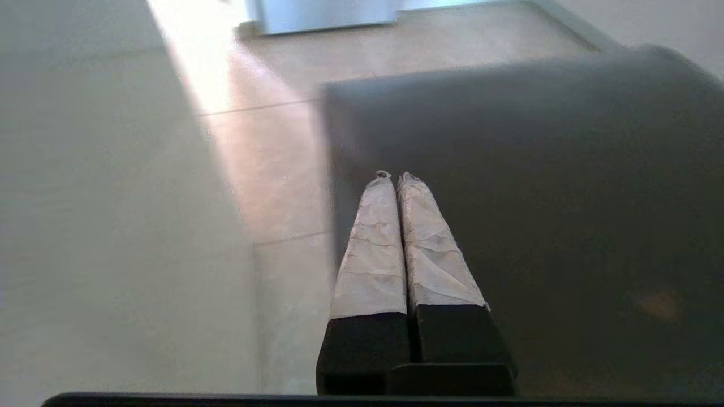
range delta the spot at (x=522, y=55) minus the spot at (x=503, y=86) - 1.2 m
the spot at (x=692, y=108)/the spot at (x=408, y=42) closer to camera - the spot at (x=692, y=108)
the spot at (x=335, y=24) distance from lens - 1.7 m
the spot at (x=520, y=33) z distance from camera - 1.7 m
the spot at (x=277, y=69) z-depth - 1.5 m
spatial distance the spot at (x=408, y=42) to the spot at (x=335, y=24) - 0.3 m
